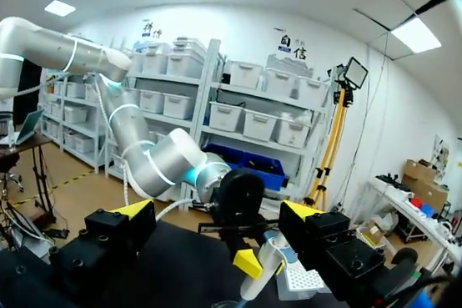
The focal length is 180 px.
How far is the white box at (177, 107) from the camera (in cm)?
183.1
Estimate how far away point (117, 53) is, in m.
0.442
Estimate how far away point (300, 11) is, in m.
1.610
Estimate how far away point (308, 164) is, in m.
1.847
